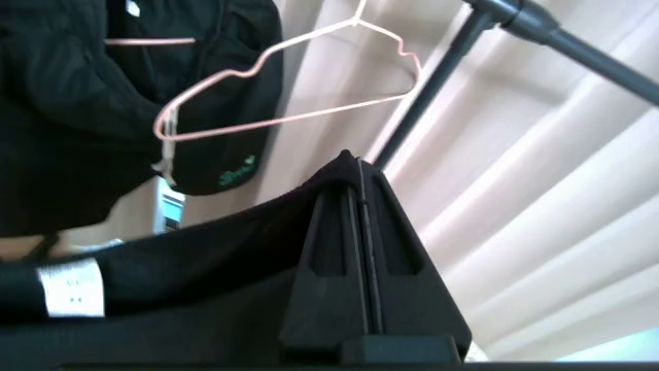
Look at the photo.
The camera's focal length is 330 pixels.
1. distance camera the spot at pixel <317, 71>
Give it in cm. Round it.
approx. 63 centimeters
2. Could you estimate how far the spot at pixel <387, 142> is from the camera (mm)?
approx. 478 millimeters
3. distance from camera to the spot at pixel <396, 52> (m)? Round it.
approx. 0.60 meters
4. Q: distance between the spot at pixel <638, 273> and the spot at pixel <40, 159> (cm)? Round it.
approx. 126 centimeters
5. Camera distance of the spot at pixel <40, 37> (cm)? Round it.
approx. 32 centimeters
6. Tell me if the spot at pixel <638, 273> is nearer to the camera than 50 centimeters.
no
